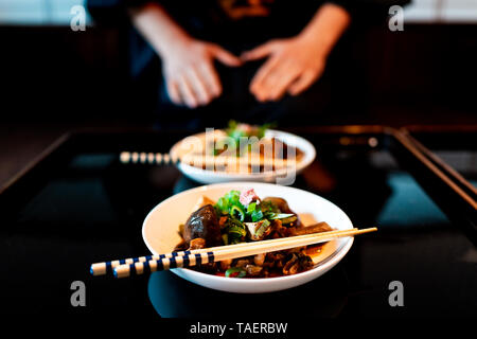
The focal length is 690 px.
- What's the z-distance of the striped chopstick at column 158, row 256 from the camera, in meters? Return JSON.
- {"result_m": 0.544}
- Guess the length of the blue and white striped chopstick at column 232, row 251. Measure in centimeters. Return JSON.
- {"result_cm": 21.4}
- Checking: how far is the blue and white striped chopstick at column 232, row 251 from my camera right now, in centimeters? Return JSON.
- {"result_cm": 55.8}
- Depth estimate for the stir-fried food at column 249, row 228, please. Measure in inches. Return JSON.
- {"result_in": 23.5}
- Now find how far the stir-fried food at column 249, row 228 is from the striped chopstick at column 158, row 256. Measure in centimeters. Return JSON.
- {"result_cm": 9.2}
